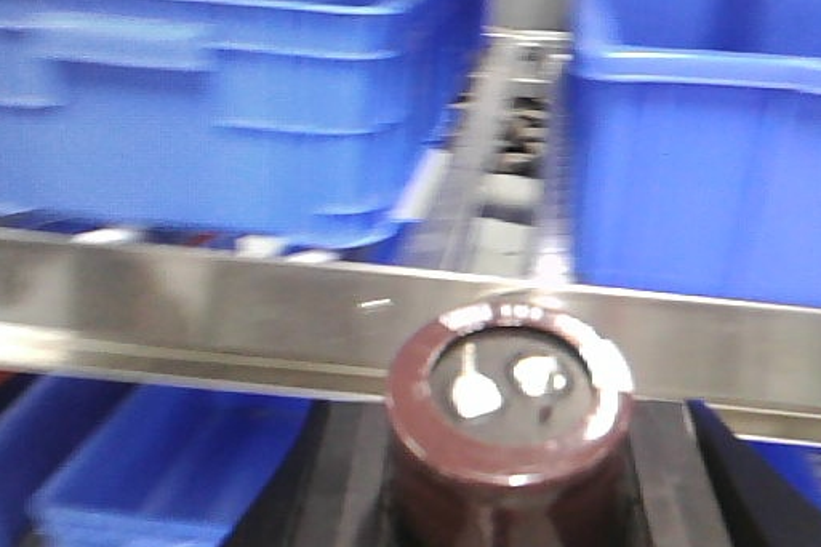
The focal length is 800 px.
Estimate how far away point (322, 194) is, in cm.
52.2
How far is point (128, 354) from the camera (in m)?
0.501
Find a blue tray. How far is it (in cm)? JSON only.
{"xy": [788, 141], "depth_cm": 43.7}
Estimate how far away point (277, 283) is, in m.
0.469
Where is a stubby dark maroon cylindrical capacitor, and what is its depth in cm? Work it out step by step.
Location: (508, 477)
Opposite edges: (392, 476), (620, 476)
Size in pixels = 620 - 392 = 228 px
Physical size ~ 2.6 cm
Depth = focal length * physical size / size in pixels = 800 * 2.6 / 228 = 9.1 cm
